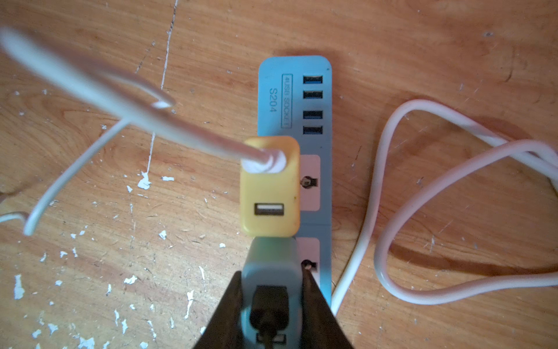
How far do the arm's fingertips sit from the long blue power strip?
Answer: The gap from the gripper tips to the long blue power strip is around 10.7 cm.
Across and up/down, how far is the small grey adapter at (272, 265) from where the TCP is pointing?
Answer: For the TCP to aim directly at the small grey adapter at (272, 265), the required in-plane correction is 0.1 cm left and 1.9 cm up.
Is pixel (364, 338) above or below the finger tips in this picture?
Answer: In the picture, pixel (364, 338) is below the finger tips.
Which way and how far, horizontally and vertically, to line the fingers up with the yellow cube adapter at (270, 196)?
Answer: Before approaching the yellow cube adapter at (270, 196), the arm must first move 0.2 cm left and 3.7 cm up.
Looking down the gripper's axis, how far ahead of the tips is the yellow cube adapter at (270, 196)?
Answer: To be level with the yellow cube adapter at (270, 196), the gripper must still advance 1.3 cm.
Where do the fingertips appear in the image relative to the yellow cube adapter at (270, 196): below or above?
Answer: In the image, the fingertips are below the yellow cube adapter at (270, 196).
